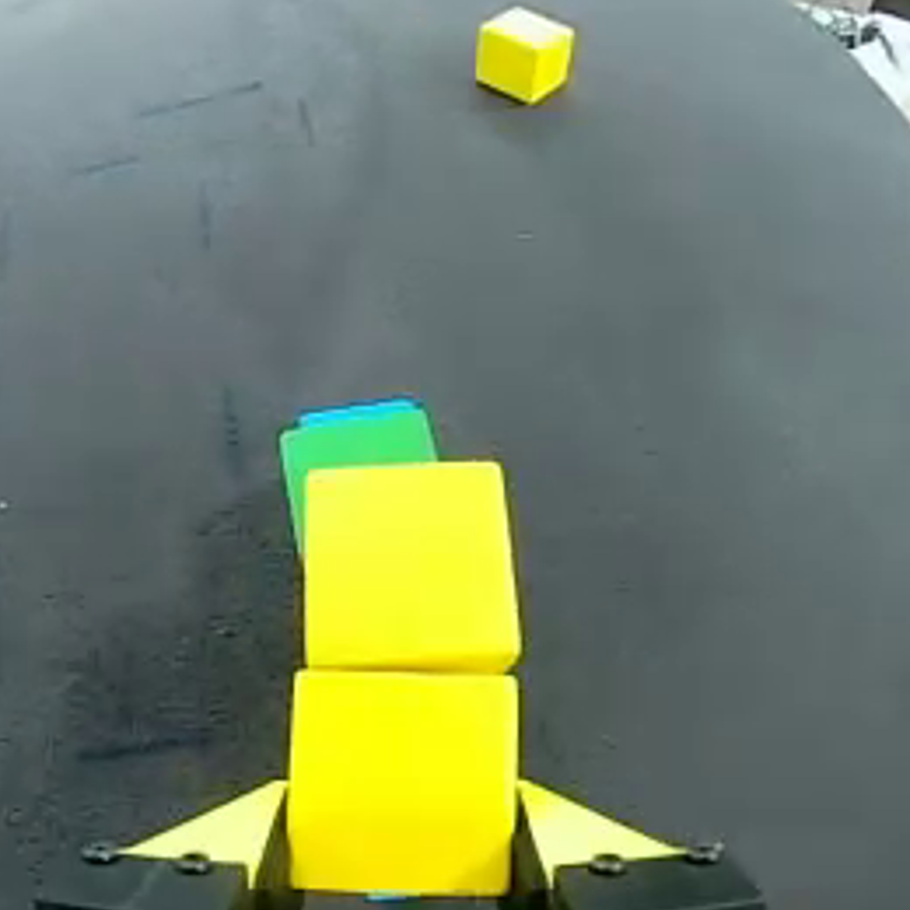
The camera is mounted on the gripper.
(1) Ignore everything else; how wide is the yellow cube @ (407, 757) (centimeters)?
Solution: 3.2 cm.
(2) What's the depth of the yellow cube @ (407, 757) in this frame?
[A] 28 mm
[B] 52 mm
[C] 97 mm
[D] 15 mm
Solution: [C]
